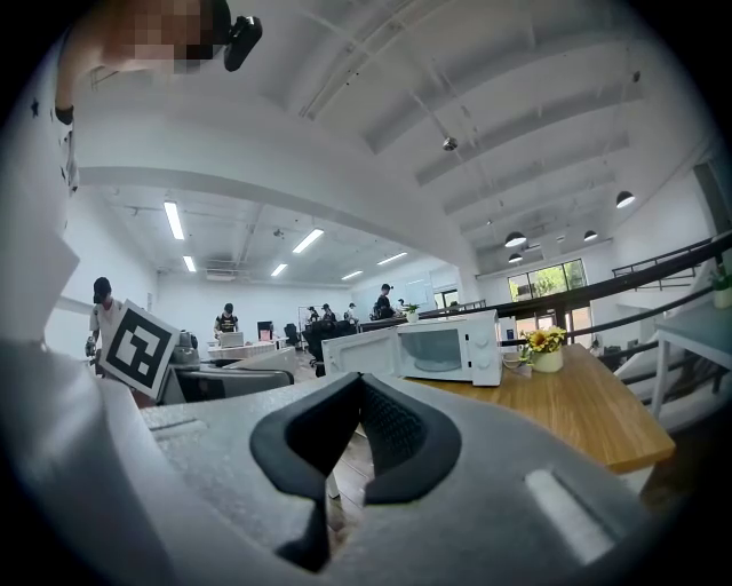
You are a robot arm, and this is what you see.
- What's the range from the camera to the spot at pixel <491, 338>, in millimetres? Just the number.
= 495
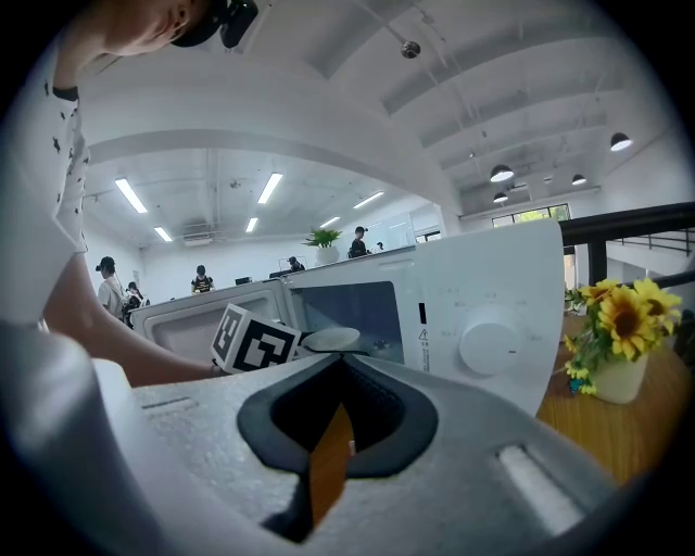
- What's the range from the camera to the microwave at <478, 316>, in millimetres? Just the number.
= 86
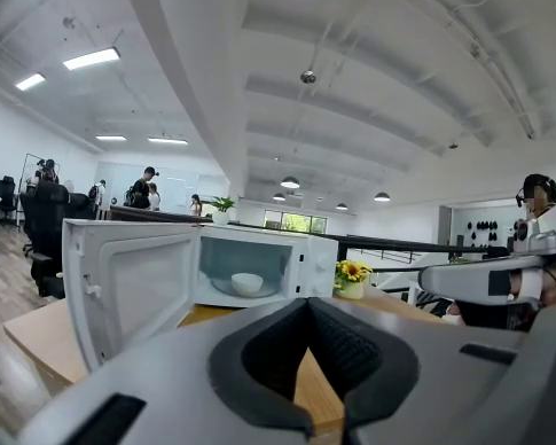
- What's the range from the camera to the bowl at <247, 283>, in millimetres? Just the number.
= 526
